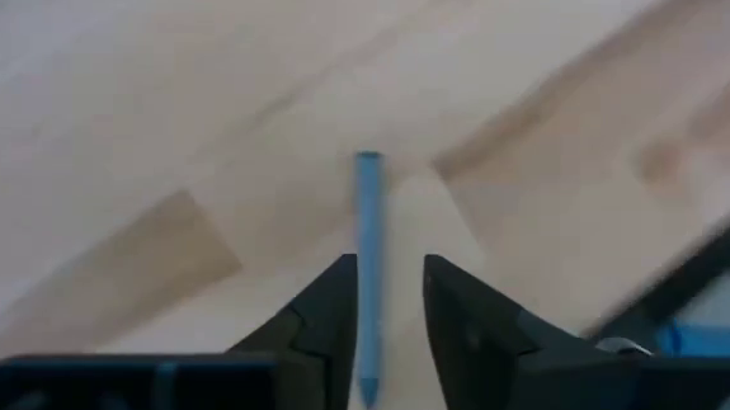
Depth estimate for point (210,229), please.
Looks like 5.0 in.
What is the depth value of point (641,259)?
The depth is 6.6 in.
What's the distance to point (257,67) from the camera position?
Depth: 4.9 in.
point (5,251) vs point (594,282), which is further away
Probably point (594,282).
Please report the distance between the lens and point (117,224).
Close to 4.8 in.
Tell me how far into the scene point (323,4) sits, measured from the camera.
5.0 in from the camera.
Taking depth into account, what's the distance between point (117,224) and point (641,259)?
Looks like 7.6 in.
